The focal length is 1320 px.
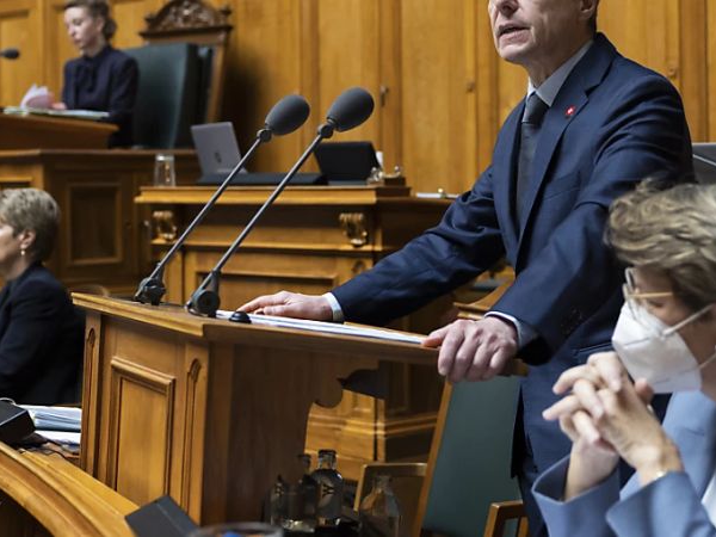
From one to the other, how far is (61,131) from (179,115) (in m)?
0.88

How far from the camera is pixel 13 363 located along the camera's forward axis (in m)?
3.89

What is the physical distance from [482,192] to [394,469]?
82 cm

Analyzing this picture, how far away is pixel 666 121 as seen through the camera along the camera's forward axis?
2058mm

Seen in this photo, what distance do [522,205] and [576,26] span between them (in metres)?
0.31

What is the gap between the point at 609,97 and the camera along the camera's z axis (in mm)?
2106

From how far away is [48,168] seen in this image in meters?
5.72

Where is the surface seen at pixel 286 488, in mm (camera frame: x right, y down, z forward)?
(-96, 298, 1786)

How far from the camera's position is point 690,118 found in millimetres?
5671

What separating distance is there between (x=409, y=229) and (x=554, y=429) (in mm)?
2645

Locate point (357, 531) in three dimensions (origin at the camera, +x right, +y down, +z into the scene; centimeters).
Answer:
(0, 37, 185)

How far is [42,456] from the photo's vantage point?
88.7 inches

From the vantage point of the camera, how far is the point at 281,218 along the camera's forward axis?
492 centimetres

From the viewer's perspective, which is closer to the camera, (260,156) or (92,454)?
(92,454)

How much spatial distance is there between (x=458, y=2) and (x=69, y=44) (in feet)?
9.47

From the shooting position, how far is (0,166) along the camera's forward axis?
5771mm

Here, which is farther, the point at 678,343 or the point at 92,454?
the point at 92,454

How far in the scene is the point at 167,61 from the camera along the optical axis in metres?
7.05

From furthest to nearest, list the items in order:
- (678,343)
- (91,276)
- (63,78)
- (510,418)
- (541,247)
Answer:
(63,78), (91,276), (510,418), (541,247), (678,343)

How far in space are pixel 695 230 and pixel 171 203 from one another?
4075 mm

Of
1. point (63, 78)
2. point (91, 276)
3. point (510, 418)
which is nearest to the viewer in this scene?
point (510, 418)

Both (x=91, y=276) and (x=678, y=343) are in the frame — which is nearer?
(x=678, y=343)

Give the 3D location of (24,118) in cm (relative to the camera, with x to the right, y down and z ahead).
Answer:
(-151, -68, 593)
